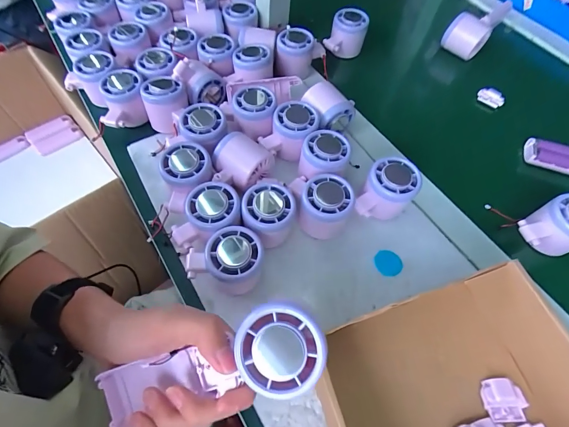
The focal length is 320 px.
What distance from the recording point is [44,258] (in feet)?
1.105

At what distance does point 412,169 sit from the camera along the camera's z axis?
35.6 cm

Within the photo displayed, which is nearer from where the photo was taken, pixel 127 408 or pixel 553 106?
pixel 127 408

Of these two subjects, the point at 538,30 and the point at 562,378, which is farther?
the point at 538,30

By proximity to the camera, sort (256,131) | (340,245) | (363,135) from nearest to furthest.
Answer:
(340,245)
(256,131)
(363,135)

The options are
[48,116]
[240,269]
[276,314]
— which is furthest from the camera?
[48,116]

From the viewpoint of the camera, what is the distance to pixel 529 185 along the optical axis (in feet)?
1.574

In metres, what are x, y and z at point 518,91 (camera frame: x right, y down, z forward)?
(0.493, -0.256, 0.706)

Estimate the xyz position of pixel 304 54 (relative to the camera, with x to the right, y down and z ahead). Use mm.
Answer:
(29, -239, 485)

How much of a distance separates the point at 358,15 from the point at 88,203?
0.513m

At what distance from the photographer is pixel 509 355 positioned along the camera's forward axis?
12.30 inches

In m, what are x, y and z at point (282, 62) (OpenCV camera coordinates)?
(-0.004, -0.236, 0.504)

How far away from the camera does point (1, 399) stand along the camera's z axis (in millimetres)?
199

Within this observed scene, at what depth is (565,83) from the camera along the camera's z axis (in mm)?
627

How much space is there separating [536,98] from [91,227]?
868mm

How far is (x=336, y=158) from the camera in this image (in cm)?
35.7

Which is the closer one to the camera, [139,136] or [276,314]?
[276,314]

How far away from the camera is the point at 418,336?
30.8cm

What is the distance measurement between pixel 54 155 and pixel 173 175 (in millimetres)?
612

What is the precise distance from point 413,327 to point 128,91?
424 millimetres

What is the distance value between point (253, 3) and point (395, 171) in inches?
15.18

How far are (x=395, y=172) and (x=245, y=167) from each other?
0.543 ft

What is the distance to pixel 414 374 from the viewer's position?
12.03 inches
